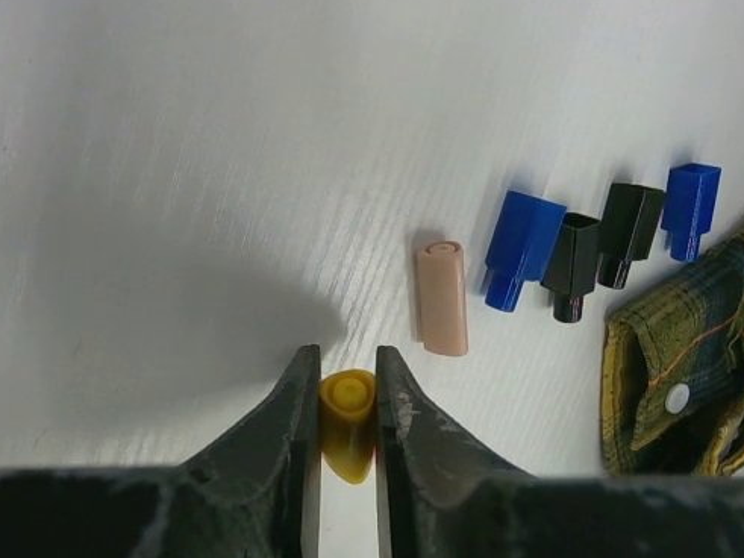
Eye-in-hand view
> Give your best guess for how wide the pink cap is.
roughly 1.2 centimeters
> Can you estimate how long the pink cap is?
roughly 3.1 centimeters
> What distance is the plaid shirt from the camera at?
roughly 23.4 centimeters
> I'm wondering how far the pink cap located at (x=441, y=258) is from the plaid shirt located at (x=737, y=328).
roughly 15.5 centimeters
